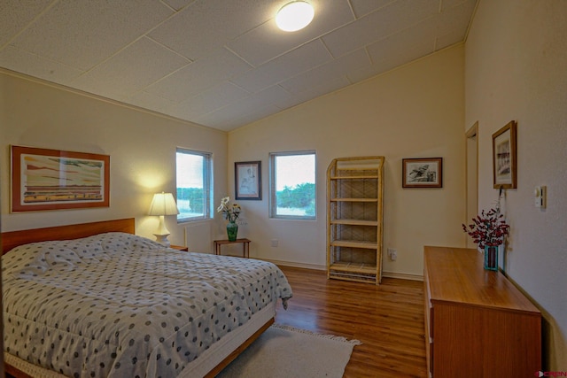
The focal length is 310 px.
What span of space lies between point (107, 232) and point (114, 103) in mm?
1416

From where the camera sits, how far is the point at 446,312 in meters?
1.71

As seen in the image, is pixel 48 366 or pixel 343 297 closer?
pixel 48 366

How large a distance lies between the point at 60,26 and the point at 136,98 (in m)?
1.29

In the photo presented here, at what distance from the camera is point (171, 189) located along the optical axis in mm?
4227

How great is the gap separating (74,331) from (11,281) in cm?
97

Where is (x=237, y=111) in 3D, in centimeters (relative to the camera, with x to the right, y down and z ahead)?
(-65, -111, 443)

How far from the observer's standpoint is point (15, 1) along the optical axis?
1.92m

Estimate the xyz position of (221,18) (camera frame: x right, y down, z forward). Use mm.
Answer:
(-485, -1328, 2420)

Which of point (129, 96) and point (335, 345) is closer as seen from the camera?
point (335, 345)

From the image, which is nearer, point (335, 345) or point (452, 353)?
point (452, 353)

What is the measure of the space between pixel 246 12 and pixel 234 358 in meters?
2.57

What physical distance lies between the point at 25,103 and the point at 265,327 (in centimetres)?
282

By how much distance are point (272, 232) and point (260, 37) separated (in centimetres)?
300

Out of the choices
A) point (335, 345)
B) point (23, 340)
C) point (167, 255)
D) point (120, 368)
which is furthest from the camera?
point (167, 255)

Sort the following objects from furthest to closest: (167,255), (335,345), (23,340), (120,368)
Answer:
(167,255) → (335,345) → (23,340) → (120,368)

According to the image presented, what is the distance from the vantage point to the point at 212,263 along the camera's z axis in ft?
9.00

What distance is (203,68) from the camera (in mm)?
3096

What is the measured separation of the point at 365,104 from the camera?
4328mm

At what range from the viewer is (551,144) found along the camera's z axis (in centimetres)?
149

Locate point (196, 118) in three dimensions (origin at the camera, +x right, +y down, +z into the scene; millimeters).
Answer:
(-1229, -998, 4387)

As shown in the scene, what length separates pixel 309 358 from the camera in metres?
2.36

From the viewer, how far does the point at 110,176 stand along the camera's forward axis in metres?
3.39
